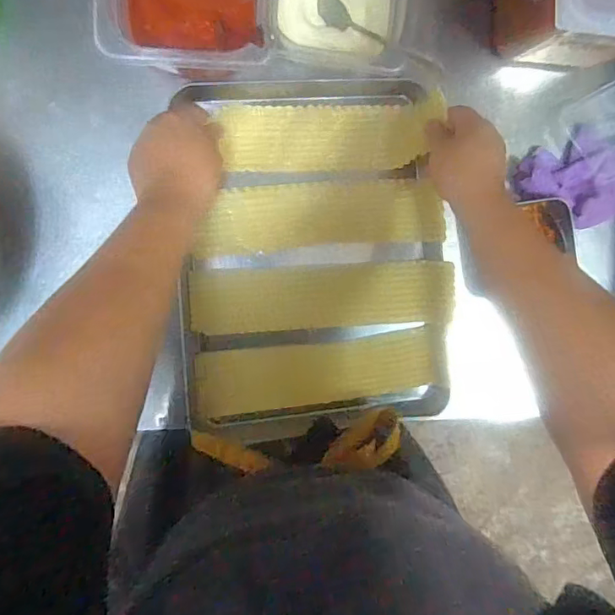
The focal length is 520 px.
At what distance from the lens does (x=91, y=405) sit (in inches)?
13.24

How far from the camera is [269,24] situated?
20.39 inches

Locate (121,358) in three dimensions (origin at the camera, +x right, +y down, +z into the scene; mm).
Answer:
(-123, 30, 359)

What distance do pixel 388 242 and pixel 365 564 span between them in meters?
0.384

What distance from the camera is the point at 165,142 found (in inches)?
18.69

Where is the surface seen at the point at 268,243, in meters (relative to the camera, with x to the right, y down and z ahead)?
(-0.046, -0.079, 0.605)

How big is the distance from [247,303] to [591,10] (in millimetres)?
473

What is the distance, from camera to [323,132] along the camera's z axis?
0.584 meters

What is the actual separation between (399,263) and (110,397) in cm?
38.4

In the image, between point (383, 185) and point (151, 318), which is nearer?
point (151, 318)

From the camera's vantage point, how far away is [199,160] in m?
0.475

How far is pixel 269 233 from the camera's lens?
0.603 meters

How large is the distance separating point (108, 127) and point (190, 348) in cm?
26.5

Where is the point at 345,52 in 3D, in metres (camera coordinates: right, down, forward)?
(0.043, -0.287, 0.540)

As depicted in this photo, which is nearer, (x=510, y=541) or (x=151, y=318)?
(x=151, y=318)

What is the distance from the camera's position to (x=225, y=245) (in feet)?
1.938

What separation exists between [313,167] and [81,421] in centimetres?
37.9

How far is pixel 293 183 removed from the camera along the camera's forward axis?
0.595 metres

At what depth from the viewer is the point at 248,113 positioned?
1.838 feet

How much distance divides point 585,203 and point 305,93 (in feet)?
1.231

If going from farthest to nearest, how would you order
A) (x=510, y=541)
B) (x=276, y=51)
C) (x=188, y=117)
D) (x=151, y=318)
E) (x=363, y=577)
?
(x=510, y=541) → (x=276, y=51) → (x=188, y=117) → (x=151, y=318) → (x=363, y=577)

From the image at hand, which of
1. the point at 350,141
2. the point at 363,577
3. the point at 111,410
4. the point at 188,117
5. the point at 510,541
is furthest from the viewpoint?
the point at 510,541

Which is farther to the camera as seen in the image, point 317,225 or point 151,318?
point 317,225
